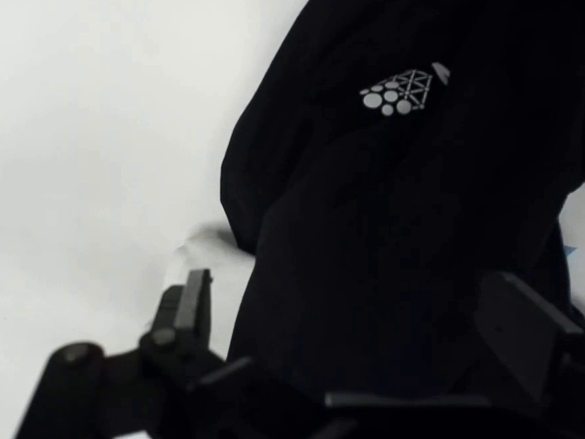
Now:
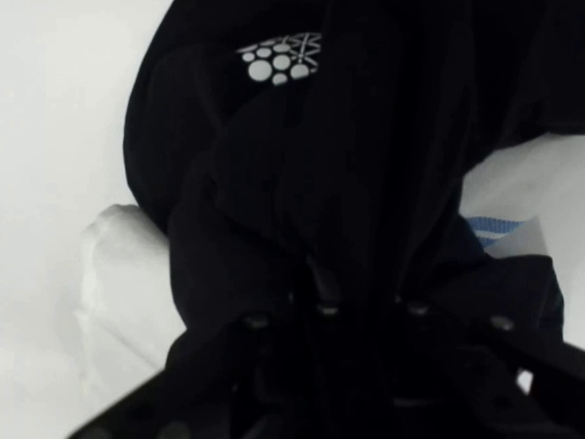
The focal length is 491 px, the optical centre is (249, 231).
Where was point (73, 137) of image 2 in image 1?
[187, 109]
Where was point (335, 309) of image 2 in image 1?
on the gripper
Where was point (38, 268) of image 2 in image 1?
[125, 230]
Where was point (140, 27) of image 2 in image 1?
[282, 9]
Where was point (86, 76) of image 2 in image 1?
[215, 49]
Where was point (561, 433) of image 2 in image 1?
on the gripper
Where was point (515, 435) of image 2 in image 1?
on the gripper
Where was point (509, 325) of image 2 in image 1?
on the gripper
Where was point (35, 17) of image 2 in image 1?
out of view
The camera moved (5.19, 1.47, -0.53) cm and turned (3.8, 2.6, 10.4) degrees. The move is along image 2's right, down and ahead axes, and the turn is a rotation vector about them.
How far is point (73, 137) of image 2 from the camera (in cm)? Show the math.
In image 1: (187, 109)
Lens distortion: small
Without the rotation = (187, 109) rotated by (-3.8, -2.6, -10.4) degrees = (147, 157)
Shift in x = 147 − 73 = 74 px
Pixels from centre = 147 − 249 = -102 px
Depth = (focal length × move right − pixels from centre × move ahead) ÷ shift = (491 × 5.19 − (-102) × (-0.53)) ÷ 74 = (2548.29 − 54.06) ÷ 74 = 2494.23 ÷ 74 = 33.7 cm
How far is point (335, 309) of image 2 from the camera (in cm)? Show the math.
In image 1: it moves with the camera, so can't triangulate
Estimated depth ≈ 12.9 cm
